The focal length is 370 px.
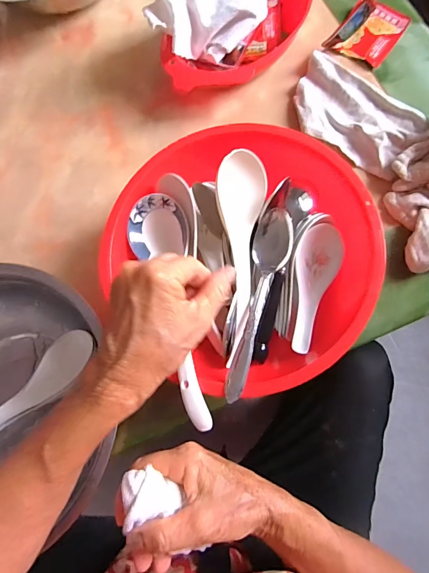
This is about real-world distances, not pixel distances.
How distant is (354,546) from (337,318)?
19.0 cm

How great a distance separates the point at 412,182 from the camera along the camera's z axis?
380 millimetres

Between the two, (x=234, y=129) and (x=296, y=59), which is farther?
(x=296, y=59)

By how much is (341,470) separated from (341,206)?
28.0 centimetres

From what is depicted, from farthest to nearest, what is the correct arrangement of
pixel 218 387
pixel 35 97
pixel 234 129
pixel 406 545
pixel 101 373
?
pixel 406 545 → pixel 35 97 → pixel 234 129 → pixel 218 387 → pixel 101 373

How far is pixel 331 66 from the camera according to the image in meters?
0.435

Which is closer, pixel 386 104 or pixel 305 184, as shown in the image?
pixel 305 184

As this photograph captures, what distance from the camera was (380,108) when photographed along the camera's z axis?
1.384ft

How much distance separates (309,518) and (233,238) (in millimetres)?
241

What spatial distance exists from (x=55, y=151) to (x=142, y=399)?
37.2 centimetres

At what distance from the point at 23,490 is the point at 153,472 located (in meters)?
0.085

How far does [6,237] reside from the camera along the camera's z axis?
0.465 meters

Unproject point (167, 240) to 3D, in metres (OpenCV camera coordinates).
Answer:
(-0.046, -0.047, 0.381)

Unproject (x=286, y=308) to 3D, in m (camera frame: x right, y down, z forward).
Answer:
(0.071, 0.020, 0.358)

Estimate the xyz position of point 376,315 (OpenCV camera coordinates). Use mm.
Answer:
(169, 30, 379)

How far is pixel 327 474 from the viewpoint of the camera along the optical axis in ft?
1.315

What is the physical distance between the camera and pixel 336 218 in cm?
35.3

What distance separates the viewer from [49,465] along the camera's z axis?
242 millimetres

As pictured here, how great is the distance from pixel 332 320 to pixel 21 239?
373 millimetres

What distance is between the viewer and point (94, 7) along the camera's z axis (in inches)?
20.60

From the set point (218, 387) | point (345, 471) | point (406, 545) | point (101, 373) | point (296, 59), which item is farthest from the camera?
point (406, 545)

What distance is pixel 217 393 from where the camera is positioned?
31.5 centimetres

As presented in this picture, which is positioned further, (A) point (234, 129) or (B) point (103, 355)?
(A) point (234, 129)
